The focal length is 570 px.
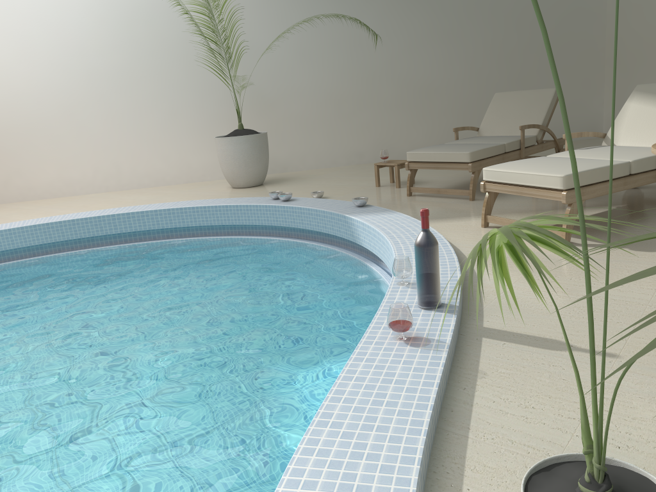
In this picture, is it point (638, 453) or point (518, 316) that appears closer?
point (638, 453)

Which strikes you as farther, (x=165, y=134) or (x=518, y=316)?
(x=165, y=134)

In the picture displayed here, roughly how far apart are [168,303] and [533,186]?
2.54 meters

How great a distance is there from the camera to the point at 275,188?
684cm

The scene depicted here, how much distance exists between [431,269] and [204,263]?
9.26 feet

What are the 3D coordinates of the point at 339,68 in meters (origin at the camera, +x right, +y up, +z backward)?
(0.16, 2.48, -7.92)

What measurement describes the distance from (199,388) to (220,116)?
19.1ft

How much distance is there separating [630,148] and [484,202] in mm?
1139

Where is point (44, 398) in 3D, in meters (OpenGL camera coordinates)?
(-1.36, -0.73, -2.73)

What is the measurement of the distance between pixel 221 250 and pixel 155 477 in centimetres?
326

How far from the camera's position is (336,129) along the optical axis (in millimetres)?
8118

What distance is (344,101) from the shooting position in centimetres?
803

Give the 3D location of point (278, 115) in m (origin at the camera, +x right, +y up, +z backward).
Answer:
(-0.70, 1.83, -7.97)

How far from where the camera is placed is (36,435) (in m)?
2.42

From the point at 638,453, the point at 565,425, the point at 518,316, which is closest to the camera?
the point at 638,453

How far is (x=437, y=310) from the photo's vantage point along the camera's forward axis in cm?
245

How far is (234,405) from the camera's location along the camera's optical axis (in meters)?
2.50

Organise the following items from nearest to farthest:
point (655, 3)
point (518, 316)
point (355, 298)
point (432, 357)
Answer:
point (432, 357)
point (518, 316)
point (355, 298)
point (655, 3)

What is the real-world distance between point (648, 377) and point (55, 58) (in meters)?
7.79

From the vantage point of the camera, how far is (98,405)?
2.62 metres

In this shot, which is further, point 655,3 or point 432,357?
point 655,3

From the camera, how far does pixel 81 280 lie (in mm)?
4659

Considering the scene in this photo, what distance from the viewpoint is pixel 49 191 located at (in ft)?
25.8
